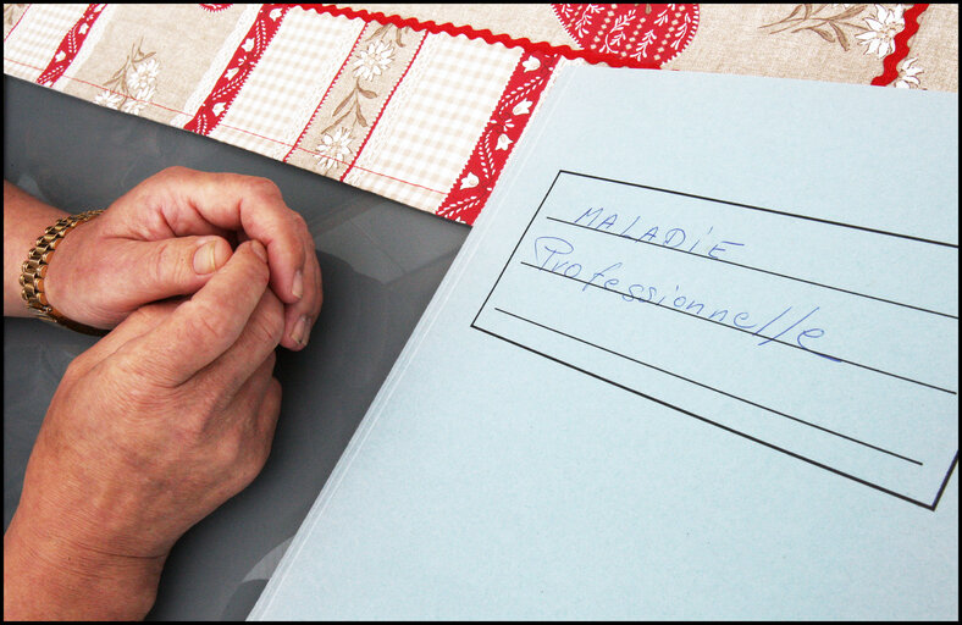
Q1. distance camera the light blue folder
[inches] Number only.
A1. 8.2

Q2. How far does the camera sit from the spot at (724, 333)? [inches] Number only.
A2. 8.1

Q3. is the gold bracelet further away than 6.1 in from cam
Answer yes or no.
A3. Yes.

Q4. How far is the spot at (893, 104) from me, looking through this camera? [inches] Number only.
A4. 8.3

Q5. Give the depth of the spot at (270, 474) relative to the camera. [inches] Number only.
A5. 11.4

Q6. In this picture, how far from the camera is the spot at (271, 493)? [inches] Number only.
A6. 11.2

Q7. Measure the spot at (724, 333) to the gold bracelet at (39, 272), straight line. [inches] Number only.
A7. 13.8

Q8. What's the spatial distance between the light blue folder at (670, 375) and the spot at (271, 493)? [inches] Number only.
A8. 7.2

